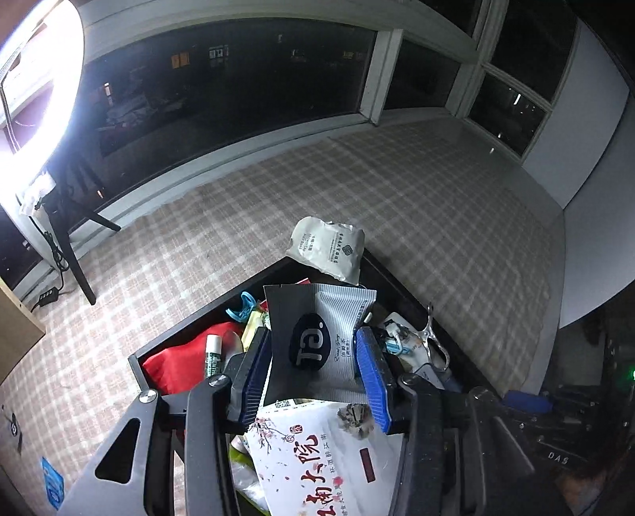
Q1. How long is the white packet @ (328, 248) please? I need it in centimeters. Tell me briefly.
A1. The length of the white packet @ (328, 248) is about 9.1cm.

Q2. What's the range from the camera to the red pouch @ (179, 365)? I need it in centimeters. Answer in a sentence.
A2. The estimated depth of the red pouch @ (179, 365) from the camera is 21.6cm.

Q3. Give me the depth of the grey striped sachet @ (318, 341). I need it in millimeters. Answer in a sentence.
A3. From where the picture was taken, the grey striped sachet @ (318, 341) is about 127mm away.

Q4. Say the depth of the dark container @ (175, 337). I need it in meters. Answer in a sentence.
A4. Relative to the camera, the dark container @ (175, 337) sits at a depth of 0.237m.

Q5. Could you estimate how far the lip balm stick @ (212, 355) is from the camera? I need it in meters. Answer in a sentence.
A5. The distance between the lens and the lip balm stick @ (212, 355) is 0.219m.

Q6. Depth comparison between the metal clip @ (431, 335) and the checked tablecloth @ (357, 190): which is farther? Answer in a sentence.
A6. In terms of distance to the camera, between the metal clip @ (431, 335) and the checked tablecloth @ (357, 190) the larger belongs to the checked tablecloth.

